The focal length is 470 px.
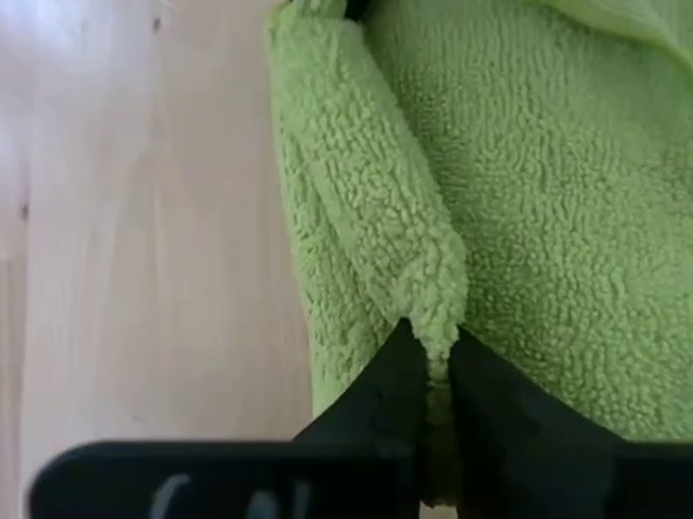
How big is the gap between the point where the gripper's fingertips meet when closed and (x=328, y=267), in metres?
0.031

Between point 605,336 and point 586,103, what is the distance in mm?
57

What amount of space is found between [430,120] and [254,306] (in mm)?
67

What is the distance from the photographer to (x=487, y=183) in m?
0.111

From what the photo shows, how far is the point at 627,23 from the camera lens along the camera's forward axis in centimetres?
10.7

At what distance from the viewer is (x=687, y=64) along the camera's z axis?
103 millimetres

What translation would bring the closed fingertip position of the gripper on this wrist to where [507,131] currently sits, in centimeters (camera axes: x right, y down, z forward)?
(1.8, -5.0, 0.6)

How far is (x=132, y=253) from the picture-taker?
0.143 meters

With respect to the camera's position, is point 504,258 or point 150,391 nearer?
point 504,258

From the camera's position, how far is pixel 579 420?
0.197 feet

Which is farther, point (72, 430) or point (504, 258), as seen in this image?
point (72, 430)

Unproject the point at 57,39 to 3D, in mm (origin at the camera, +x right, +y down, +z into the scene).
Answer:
(-93, -72, 162)

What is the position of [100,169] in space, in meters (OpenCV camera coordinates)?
(-0.074, -0.027, 0.150)

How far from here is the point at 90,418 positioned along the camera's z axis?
0.461 ft

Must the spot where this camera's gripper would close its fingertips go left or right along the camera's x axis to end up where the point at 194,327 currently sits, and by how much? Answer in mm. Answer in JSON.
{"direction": "left", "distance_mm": 63}

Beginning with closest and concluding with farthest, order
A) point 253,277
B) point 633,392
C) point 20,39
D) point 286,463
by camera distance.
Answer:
point 286,463 → point 633,392 → point 253,277 → point 20,39

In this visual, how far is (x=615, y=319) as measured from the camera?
9.9cm

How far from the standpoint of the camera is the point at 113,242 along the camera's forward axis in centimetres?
14.6

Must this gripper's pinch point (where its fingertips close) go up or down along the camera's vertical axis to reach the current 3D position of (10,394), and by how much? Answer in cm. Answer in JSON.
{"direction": "down", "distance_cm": 2.1}

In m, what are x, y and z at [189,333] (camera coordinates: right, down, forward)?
(-0.043, 0.021, 0.134)

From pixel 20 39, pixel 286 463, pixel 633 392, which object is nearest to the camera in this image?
pixel 286 463

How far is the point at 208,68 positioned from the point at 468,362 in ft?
0.378

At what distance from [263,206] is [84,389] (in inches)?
2.95

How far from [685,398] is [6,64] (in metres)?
0.220

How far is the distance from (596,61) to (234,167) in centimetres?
9.9

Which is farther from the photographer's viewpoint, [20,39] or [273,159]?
[20,39]

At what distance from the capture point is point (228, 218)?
134 mm
